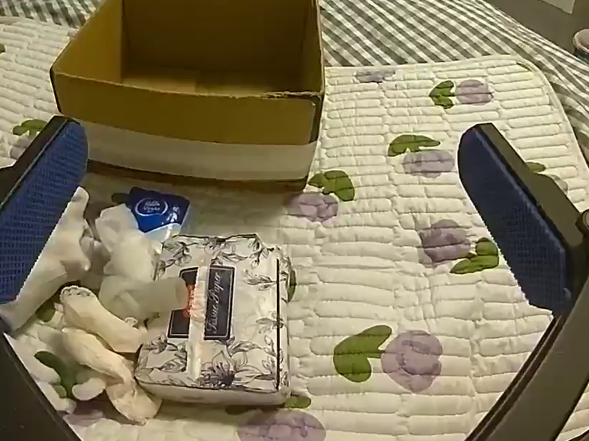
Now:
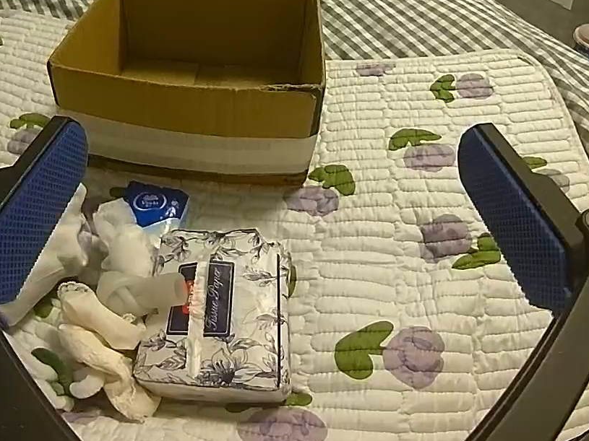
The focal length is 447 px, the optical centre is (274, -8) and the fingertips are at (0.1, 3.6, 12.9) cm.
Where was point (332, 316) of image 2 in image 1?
[331, 320]
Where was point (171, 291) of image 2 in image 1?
[172, 295]
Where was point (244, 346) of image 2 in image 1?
[244, 348]
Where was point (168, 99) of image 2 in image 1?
[170, 106]
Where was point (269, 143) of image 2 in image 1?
[269, 150]
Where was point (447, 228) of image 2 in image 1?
[445, 233]
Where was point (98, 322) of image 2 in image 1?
[100, 325]
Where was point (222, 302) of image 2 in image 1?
[223, 306]
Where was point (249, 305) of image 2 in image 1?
[249, 309]
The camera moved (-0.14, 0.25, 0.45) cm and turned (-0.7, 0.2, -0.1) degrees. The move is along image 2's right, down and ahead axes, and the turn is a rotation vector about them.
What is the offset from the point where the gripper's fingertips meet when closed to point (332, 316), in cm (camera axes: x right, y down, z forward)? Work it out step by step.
Match in image 1: (331, 320)
Lens distortion: too large to triangulate
Depth ≈ 23.5 cm
Right of the camera ≈ 3.9 cm
Down from the camera ≈ 21.3 cm
From the fingertips = (right, down, depth) - fingertips = (3.9, 21.3, 23.5) - (0.1, 3.6, 12.9) = (3.8, 17.7, 10.6) cm
Between the fingers? no
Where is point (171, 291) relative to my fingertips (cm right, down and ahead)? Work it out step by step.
Match in image 1: (172, 295)
Lens distortion: too large to triangulate
Depth ≈ 20.9 cm
Right of the camera ≈ -5.9 cm
Down from the camera ≈ 17.1 cm
From the fingertips = (right, down, depth) - fingertips = (-5.9, 17.1, 20.9) - (0.1, 3.6, 12.9) = (-6.0, 13.5, 8.0) cm
Between the fingers? no
